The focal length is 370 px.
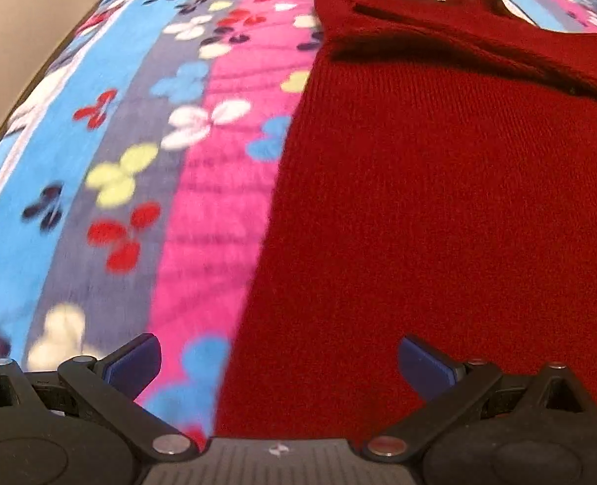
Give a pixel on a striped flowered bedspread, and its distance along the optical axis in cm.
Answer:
(119, 156), 28.8 cm

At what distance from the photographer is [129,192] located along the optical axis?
266 mm

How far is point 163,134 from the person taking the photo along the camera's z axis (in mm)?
300

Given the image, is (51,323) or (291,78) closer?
(51,323)

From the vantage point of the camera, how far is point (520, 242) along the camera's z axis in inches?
8.93

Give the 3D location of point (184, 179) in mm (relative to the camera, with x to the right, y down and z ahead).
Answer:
(-87, -49, 271)

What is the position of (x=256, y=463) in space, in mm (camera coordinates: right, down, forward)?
(-7, 38, 55)

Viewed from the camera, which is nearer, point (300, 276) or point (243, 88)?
point (300, 276)

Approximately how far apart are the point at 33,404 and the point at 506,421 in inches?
4.09

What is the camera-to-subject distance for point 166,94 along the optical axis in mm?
332

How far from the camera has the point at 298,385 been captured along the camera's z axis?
180 millimetres

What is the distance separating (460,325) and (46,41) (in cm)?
181.2

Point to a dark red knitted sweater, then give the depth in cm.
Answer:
(464, 195), 24.6 cm

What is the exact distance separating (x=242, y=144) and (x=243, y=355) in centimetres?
17.5

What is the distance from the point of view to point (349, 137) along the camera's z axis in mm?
273

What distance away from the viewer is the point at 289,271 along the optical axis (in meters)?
0.214

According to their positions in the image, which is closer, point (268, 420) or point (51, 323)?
point (268, 420)

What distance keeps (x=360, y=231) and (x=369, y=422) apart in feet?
0.377

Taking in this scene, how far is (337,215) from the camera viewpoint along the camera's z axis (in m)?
0.235
